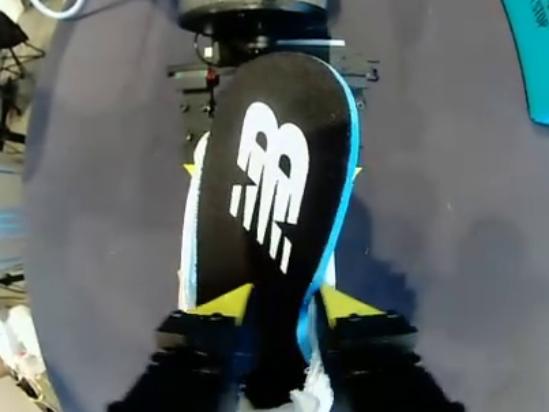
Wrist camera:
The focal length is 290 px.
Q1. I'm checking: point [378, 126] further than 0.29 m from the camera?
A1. Nope.

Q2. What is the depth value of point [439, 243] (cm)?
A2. 21.1 cm.

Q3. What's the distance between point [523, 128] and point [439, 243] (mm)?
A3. 144 mm.

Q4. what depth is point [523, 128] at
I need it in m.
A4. 0.189 m.

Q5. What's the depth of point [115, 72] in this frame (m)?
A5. 0.268 m.

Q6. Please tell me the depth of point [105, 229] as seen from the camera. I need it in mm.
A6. 272 mm.

